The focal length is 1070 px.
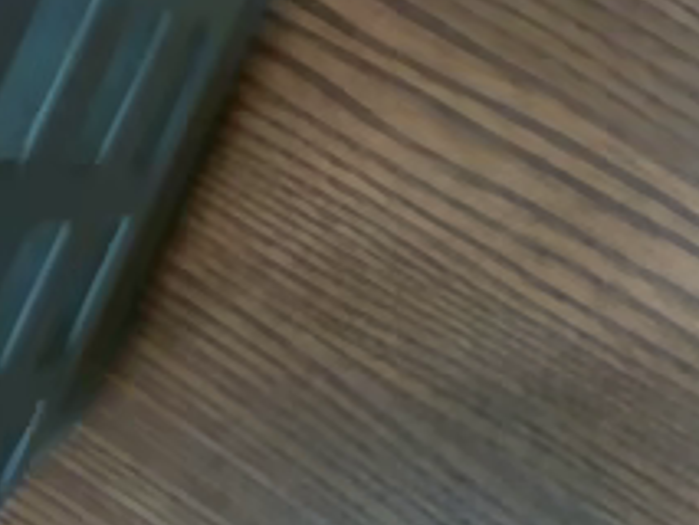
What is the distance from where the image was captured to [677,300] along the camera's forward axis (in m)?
0.215

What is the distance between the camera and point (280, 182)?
0.242 meters

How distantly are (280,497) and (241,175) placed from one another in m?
0.071

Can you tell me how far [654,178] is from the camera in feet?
0.709

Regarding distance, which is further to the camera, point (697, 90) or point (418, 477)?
point (418, 477)

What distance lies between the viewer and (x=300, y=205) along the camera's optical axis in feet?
0.788

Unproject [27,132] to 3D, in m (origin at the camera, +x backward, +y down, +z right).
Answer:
(-0.161, -0.017, -0.042)

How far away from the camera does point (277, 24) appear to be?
0.791 ft

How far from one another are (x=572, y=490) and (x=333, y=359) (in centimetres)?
5.9

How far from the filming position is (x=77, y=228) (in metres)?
0.196

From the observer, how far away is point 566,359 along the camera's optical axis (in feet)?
0.731

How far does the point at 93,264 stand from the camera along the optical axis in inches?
8.56

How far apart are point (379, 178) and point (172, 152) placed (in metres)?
0.041

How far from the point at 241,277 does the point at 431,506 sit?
6.5 centimetres

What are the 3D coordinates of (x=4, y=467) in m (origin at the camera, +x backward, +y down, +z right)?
(-0.224, 0.040, -0.064)

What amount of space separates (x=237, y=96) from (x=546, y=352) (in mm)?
86

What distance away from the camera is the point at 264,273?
24.3 centimetres

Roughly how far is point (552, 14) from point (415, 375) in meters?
0.082

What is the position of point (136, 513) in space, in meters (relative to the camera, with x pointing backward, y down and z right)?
(-0.255, 0.057, -0.046)
